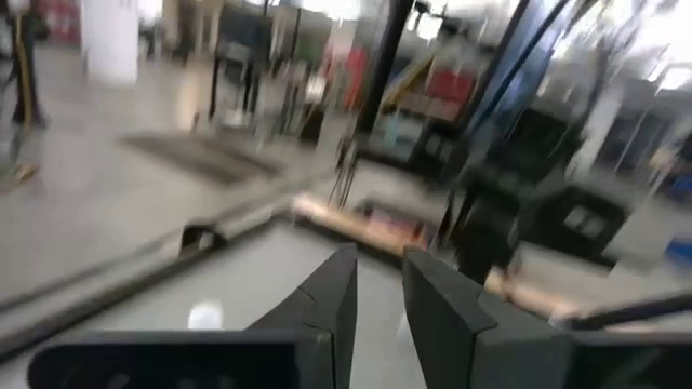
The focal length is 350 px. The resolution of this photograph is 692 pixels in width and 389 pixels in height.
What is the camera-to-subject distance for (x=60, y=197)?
2112mm

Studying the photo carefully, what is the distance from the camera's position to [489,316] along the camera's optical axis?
6.3 cm

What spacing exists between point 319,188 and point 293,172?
1.296 feet

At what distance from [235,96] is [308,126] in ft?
3.571

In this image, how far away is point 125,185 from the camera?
243.3cm

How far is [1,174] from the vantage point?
218.4 centimetres

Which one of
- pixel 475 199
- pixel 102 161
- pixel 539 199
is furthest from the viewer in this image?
pixel 102 161

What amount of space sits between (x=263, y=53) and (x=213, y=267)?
401.9 centimetres

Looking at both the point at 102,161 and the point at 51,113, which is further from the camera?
the point at 51,113

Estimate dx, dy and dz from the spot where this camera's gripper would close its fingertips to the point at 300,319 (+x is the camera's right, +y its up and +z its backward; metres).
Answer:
(-0.019, -0.003, 0.048)

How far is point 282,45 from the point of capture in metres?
4.186

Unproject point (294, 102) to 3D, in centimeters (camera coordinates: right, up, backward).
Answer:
(-68.1, 119.4, -438.1)

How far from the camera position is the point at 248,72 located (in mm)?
4184

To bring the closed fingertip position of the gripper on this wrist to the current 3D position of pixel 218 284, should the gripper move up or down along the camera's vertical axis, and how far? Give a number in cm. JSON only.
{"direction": "down", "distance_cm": 10.2}

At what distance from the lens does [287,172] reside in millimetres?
3364

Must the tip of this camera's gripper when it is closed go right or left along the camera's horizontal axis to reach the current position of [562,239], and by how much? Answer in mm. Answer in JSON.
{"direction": "right", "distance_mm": 177}

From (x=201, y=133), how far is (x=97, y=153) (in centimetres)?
123.0

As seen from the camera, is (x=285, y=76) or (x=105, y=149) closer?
(x=105, y=149)

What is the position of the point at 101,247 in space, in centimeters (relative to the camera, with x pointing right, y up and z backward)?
(-127.0, -25.9, -177.6)

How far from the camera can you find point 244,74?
4.203 m

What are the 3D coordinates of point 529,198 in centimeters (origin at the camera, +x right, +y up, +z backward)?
(15.4, -0.1, -29.9)

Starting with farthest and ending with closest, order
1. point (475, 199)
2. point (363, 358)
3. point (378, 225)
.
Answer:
point (378, 225) > point (363, 358) > point (475, 199)

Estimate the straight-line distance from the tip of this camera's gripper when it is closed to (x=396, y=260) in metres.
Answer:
0.559

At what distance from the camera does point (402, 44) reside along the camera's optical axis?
0.881 m

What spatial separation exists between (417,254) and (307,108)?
444.2cm

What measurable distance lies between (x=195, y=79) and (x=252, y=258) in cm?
514.0

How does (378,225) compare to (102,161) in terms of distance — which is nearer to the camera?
(378,225)
